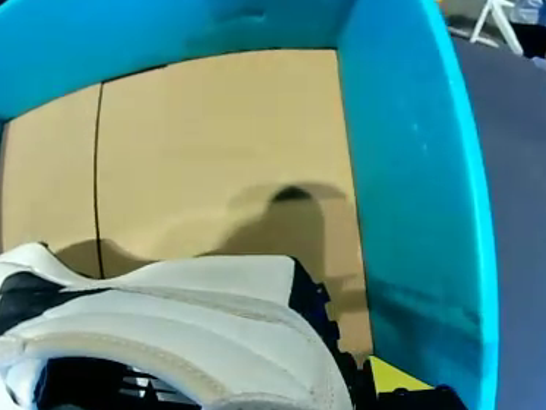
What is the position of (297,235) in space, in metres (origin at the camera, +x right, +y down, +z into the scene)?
(0.018, 0.022, 0.227)

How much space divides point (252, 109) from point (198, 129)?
0.04 meters

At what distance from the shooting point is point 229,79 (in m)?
0.24

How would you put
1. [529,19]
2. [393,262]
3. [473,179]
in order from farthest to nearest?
[529,19] > [393,262] > [473,179]

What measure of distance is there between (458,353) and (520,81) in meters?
0.35

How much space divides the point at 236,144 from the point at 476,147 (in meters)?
0.17

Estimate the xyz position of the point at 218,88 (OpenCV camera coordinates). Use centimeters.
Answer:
(-4.7, -9.5, 23.9)

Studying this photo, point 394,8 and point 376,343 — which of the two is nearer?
point 394,8

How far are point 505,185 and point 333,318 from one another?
8.56 inches

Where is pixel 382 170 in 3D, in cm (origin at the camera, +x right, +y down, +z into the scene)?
(6.5, -2.2, 17.7)

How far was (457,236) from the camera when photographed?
4.17 inches

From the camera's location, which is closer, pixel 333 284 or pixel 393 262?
pixel 393 262

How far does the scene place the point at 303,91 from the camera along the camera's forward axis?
240 mm

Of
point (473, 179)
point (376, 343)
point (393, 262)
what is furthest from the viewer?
point (376, 343)

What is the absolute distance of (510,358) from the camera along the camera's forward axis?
218 millimetres

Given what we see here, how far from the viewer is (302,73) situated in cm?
24.2

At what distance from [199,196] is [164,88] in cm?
10.0

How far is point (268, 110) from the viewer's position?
0.24m

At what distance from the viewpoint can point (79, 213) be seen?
225 millimetres

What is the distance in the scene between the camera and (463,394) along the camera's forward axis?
98mm

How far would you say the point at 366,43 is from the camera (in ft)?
0.58

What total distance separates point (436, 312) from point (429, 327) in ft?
0.04

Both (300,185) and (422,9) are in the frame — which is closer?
(422,9)
